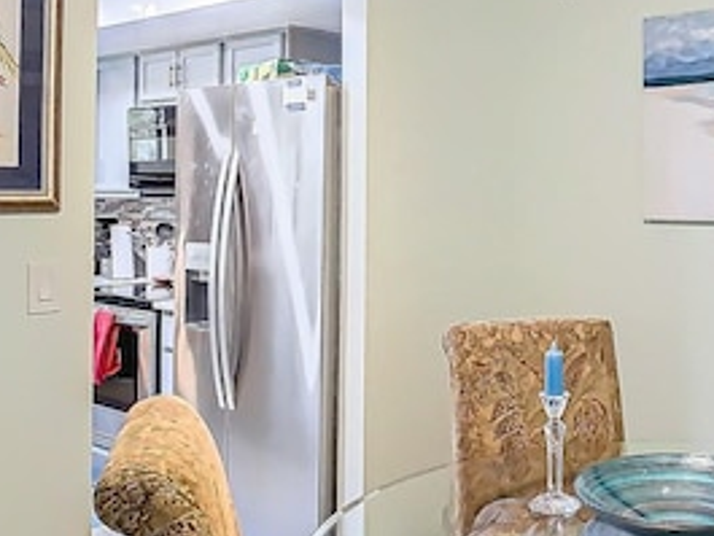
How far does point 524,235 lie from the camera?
149 inches

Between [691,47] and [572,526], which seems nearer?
[572,526]

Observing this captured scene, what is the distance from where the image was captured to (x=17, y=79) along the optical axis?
249 centimetres

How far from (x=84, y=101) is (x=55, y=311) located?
21.2 inches

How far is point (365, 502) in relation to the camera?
7.94ft

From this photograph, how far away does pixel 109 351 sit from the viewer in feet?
15.5

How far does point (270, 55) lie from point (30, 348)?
2475 mm

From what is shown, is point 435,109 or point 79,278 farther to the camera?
point 435,109

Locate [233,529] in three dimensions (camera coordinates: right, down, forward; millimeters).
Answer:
(-184, 408, 1612)

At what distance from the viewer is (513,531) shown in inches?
80.0

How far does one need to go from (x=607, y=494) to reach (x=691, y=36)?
1888 mm

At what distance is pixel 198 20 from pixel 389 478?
2.58 meters

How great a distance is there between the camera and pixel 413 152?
343 cm

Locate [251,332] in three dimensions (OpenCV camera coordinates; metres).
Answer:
(-0.36, 0.23, 3.67)

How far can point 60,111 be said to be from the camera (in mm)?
2566

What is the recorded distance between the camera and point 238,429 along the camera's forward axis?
12.4 feet

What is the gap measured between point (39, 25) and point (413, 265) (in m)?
1.48

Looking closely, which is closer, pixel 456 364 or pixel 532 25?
pixel 456 364

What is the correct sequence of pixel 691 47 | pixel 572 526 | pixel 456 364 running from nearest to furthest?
pixel 572 526 → pixel 456 364 → pixel 691 47

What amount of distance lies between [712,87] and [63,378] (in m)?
2.18

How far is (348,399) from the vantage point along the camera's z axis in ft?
11.2

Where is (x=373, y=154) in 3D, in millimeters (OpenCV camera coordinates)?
(63, -389, 3314)

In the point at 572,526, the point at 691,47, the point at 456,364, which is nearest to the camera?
the point at 572,526
